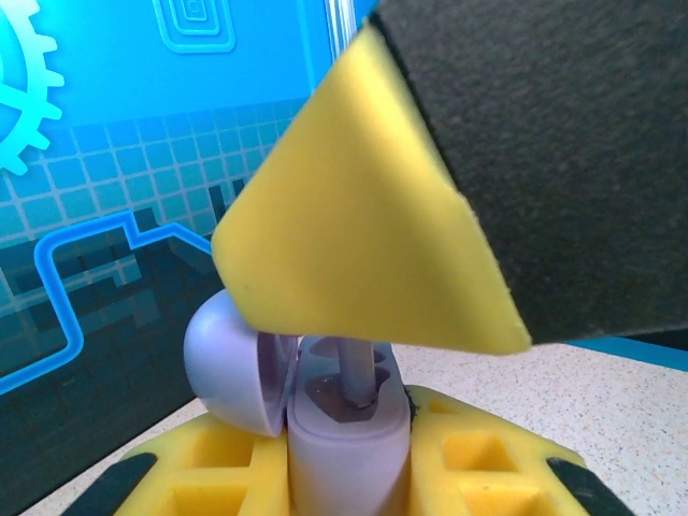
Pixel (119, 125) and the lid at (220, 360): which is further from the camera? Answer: Pixel (119, 125).
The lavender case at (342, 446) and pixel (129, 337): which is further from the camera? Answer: Pixel (129, 337).
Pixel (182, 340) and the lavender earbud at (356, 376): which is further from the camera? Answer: Pixel (182, 340).
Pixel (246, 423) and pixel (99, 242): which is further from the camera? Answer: Pixel (99, 242).
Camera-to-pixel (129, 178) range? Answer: 53.0 cm.
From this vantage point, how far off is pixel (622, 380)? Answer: 53.6 cm.
